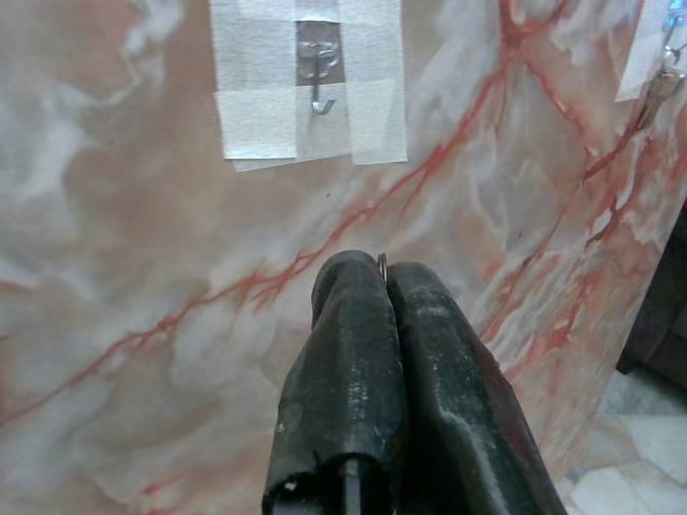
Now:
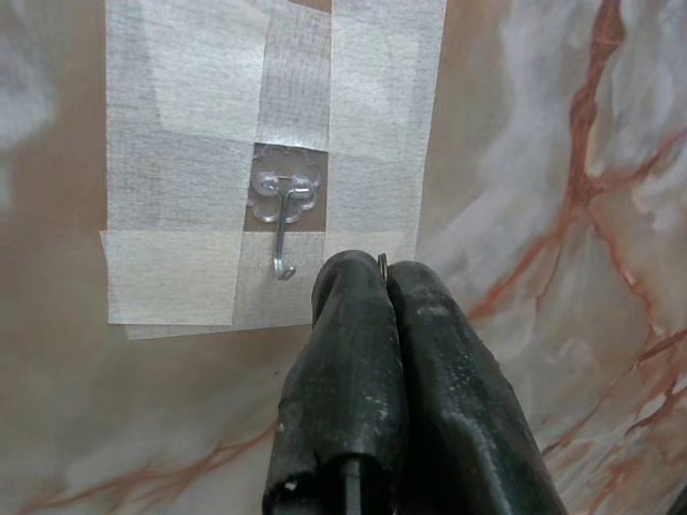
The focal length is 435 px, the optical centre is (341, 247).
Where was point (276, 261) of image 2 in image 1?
[316, 103]
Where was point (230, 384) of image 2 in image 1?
[300, 204]
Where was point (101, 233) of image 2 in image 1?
[214, 94]
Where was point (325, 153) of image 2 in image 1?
[338, 24]
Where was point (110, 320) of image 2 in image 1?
[224, 156]
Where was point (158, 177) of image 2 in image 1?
[242, 51]
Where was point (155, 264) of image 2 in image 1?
[247, 114]
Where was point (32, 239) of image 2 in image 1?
[178, 102]
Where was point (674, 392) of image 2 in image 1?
[617, 208]
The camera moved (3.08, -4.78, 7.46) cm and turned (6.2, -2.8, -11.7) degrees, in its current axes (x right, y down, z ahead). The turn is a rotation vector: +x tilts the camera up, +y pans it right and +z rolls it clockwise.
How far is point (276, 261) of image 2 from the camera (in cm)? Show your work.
Match in image 1: (316, 103)
Lens distortion: small
Without the rotation = (316, 103) rotated by (-6.2, 2.8, 11.7) degrees = (362, 153)
Disparity in y = 153 - 261 = -108 px
Pixels from centre = 153 - 247 = -94 px
Depth = (focal length · move down - pixels from centre · move ahead) / disparity = (435 · (-4.78) - (-94) · 7.46) / (-108) = (-2079.3 - (-701.24)) / (-108) = -1378.06 / (-108) = 12.8 cm
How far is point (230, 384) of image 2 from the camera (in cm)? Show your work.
Match in image 1: (300, 204)
Lens distortion: small
Without the rotation = (300, 204) rotated by (-6.2, 2.8, 11.7) degrees = (326, 246)
Disparity in y = 246 - 384 = -138 px
Pixels from centre = 246 - 247 = -1 px
Depth = (focal length · move down - pixels from centre · move ahead) / disparity = (435 · (-4.78) - (-1) · 7.46) / (-138) = (-2079.3 - (-7.46)) / (-138) = -2071.84 / (-138) = 15.0 cm
